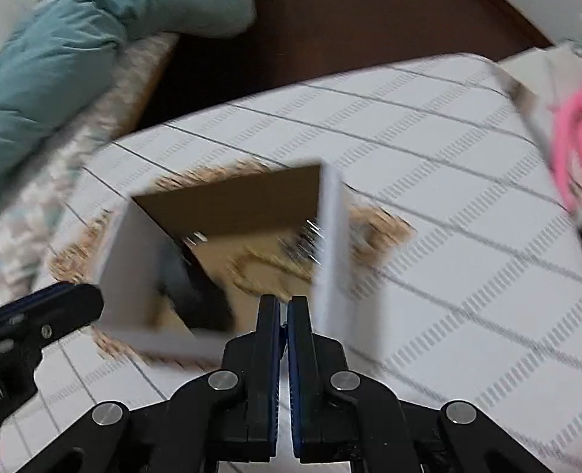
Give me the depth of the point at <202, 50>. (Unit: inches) 64.2 inches
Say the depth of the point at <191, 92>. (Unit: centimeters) 141.7 centimeters
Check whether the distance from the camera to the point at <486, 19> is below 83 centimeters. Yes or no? No
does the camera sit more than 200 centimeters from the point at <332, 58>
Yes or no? No
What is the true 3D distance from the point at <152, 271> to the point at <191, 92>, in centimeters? 129.5 centimeters
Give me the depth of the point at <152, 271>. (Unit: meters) 0.318 meters
